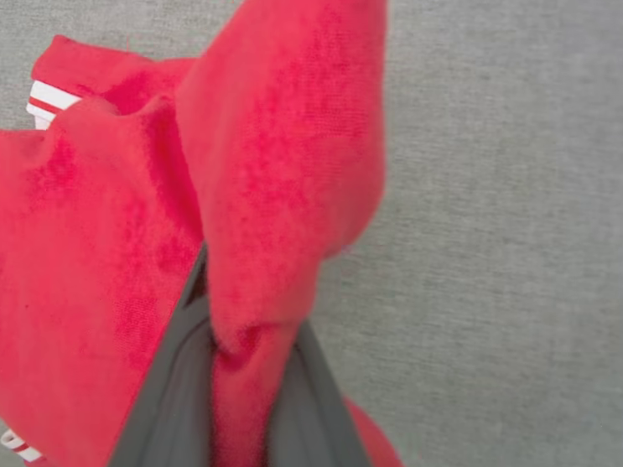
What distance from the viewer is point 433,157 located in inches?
7.30

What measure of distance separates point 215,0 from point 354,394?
19.5 centimetres

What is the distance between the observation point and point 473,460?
181 millimetres

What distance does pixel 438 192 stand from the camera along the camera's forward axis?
18.4 cm

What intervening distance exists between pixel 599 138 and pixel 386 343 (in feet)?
0.40

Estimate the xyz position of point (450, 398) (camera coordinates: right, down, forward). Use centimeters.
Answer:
(5.6, 6.7, 18.1)

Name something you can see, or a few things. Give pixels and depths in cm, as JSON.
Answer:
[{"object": "grey cloth-covered desk", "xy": [536, 175], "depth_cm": 18.5}]

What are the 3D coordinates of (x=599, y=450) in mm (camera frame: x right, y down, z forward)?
(112, 85, 181)

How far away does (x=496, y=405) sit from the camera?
0.594 ft

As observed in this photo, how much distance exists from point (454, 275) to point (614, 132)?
88 mm

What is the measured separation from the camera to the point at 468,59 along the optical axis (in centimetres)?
19.0

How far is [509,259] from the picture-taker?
18.3 cm

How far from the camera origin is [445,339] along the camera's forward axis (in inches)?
7.14

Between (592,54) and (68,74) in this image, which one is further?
(592,54)

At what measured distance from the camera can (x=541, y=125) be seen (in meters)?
0.19

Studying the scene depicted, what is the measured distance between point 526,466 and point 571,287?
0.07 metres
